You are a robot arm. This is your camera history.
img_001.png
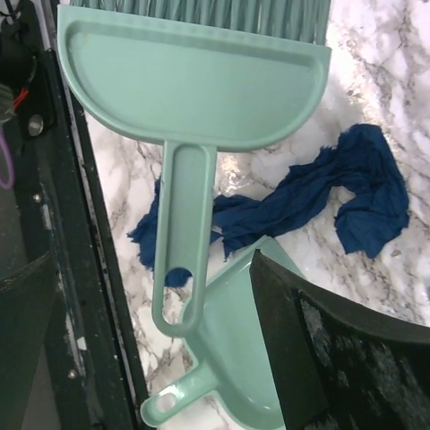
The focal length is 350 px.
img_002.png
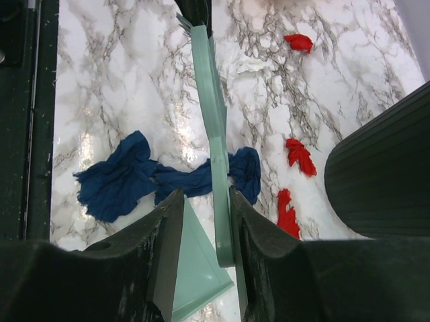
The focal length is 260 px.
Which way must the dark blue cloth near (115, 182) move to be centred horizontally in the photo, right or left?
right
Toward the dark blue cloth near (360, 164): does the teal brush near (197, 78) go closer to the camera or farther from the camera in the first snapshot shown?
farther
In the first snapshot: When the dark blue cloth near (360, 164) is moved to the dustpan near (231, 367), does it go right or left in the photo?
left
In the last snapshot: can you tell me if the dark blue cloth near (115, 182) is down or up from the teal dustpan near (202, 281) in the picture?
up
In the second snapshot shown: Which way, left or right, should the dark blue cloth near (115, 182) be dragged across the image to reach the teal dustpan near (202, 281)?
right
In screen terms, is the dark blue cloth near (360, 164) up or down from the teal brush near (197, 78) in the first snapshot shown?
down
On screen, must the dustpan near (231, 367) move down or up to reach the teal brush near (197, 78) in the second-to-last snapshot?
up
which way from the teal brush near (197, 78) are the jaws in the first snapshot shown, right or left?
left
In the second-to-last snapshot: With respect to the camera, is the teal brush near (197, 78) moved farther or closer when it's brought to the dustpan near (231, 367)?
farther
